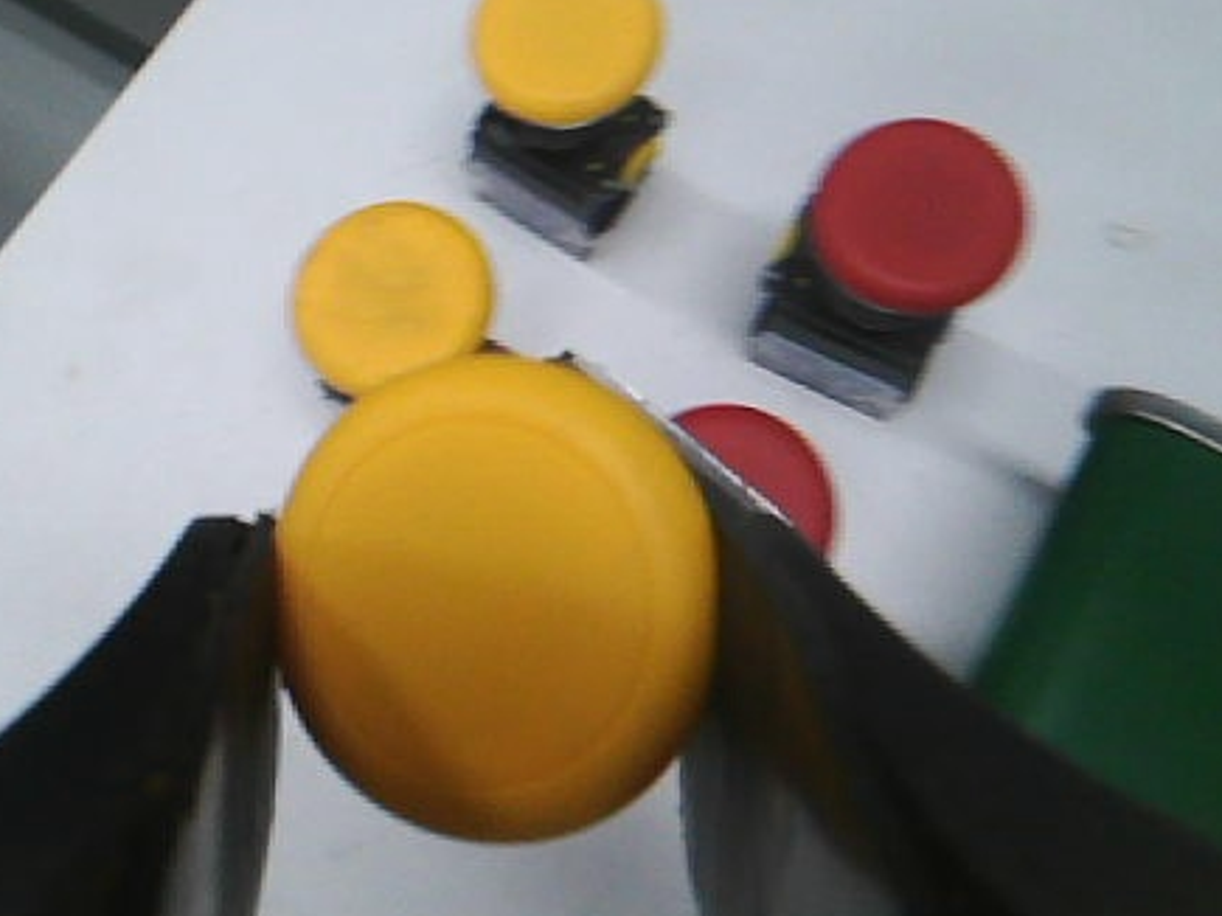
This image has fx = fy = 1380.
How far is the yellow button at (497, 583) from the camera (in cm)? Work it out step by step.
Actual size ≈ 3.9 cm
Opposite edges: (487, 355), (510, 844)
Size in pixels = √((510 - 487)² + (844 - 355)²) = 490 px
Distance = focal length · actual size / size in pixels = 1380 · 3.9 / 490 = 11.0 cm
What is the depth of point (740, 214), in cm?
33.3
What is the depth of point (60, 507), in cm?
31.9
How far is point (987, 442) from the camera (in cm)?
31.0
